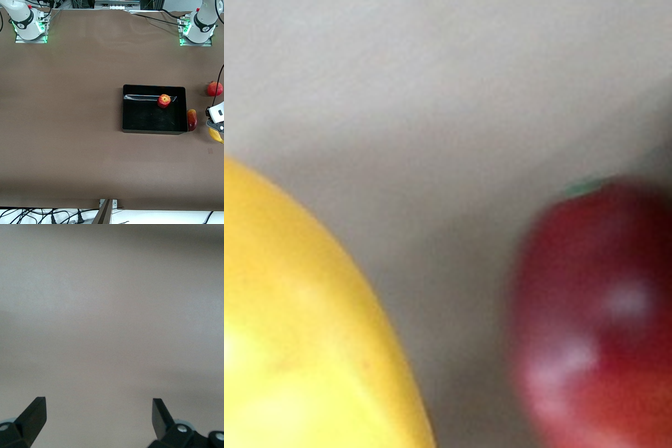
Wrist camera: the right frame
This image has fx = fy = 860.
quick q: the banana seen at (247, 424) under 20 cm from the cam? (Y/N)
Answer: Y
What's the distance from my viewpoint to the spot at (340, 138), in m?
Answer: about 0.263 m
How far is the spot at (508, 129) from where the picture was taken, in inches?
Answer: about 10.4 in
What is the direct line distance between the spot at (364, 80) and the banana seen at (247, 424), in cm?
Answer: about 16.3 cm
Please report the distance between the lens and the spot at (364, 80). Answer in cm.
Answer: about 26.1 cm
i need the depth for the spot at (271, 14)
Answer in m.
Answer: about 0.258 m
